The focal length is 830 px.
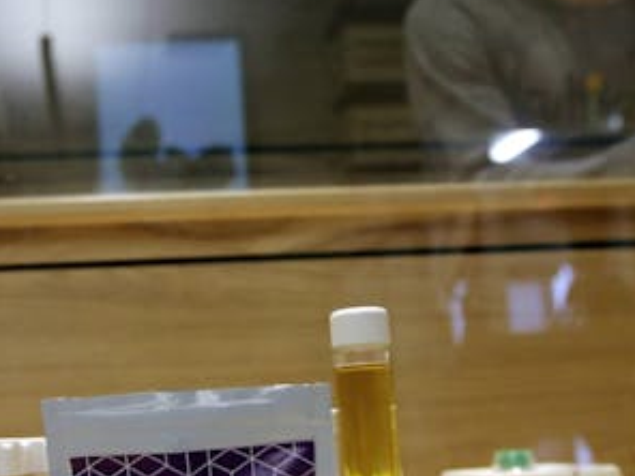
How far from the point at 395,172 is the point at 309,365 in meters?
0.42

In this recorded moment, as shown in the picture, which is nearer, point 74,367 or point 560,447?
point 74,367

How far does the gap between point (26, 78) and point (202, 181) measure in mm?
1489

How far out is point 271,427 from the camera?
0.48 m

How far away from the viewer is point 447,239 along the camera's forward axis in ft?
3.52

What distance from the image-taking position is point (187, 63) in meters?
2.72

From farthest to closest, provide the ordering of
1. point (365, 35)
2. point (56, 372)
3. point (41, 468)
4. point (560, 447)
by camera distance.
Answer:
point (365, 35) > point (560, 447) > point (56, 372) > point (41, 468)

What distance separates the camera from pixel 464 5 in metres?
1.87

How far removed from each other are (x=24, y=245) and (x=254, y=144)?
1.87 metres

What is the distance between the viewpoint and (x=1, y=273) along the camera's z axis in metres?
0.93

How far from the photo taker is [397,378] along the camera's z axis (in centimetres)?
103

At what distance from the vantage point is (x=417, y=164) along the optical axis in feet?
5.03

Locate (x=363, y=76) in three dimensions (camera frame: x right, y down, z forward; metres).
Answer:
(0.12, -0.49, 2.67)

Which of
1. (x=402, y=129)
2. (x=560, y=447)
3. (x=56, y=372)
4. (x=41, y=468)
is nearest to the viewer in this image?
(x=41, y=468)

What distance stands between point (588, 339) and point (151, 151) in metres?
1.73

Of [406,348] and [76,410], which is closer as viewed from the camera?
[76,410]

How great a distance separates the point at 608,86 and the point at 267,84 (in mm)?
1315

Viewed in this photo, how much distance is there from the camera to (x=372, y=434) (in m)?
0.70

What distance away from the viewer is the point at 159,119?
8.59 ft

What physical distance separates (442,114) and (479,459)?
0.83 metres

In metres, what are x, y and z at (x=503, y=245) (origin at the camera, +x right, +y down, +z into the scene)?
(0.22, 0.01, 1.10)

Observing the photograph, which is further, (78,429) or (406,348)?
(406,348)

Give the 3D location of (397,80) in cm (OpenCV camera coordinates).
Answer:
(20, -42, 236)
